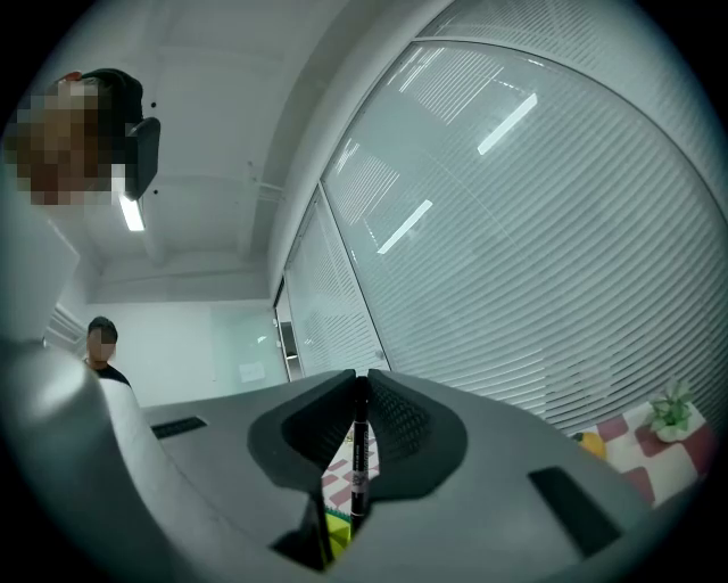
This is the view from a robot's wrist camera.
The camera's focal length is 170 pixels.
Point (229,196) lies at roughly 168.2cm from the camera.
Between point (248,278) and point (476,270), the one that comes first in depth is point (476,270).
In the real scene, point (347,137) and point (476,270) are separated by 106.5cm, point to point.
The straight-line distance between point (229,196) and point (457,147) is 249.6cm.
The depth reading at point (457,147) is 39.7cm.
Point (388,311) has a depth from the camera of 64.4cm.
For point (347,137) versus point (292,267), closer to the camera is point (347,137).
